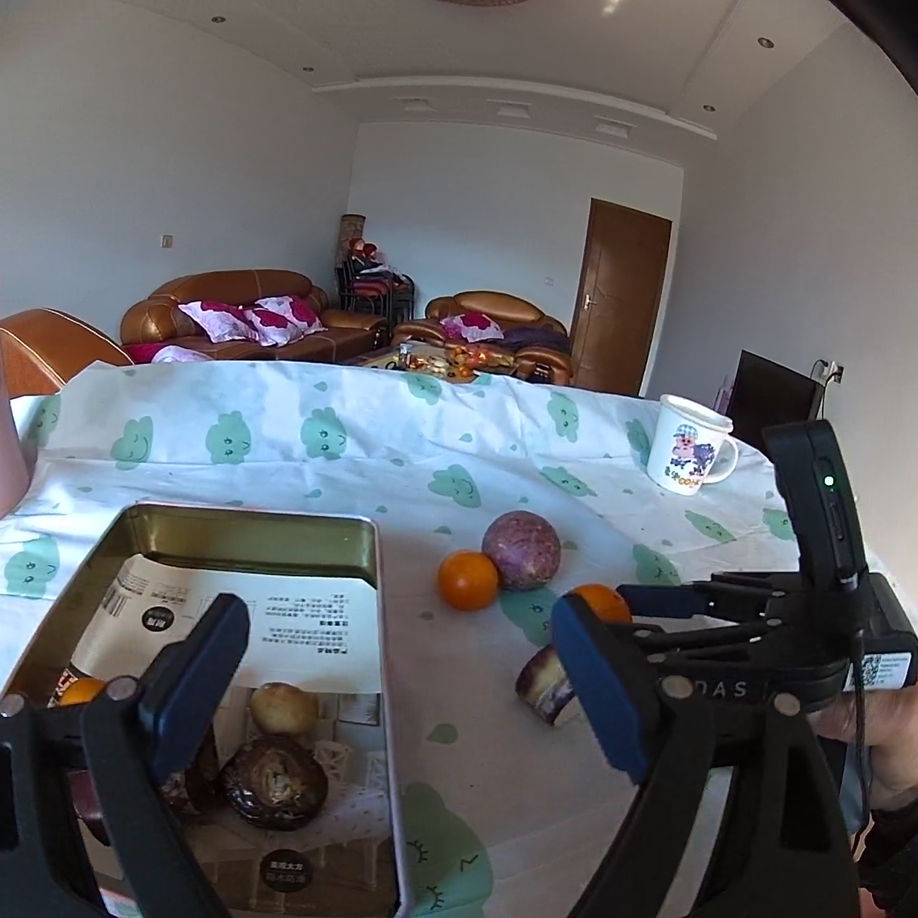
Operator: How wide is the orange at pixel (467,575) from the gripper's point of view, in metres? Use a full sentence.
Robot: Measured across, the orange at pixel (467,575) comes to 0.034 metres.
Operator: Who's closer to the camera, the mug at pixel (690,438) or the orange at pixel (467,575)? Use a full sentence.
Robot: Between the mug at pixel (690,438) and the orange at pixel (467,575), the one that comes first in depth is the orange.
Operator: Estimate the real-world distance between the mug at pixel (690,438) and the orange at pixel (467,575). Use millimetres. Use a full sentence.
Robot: Measured point to point, the mug at pixel (690,438) and the orange at pixel (467,575) are 344 millimetres apart.
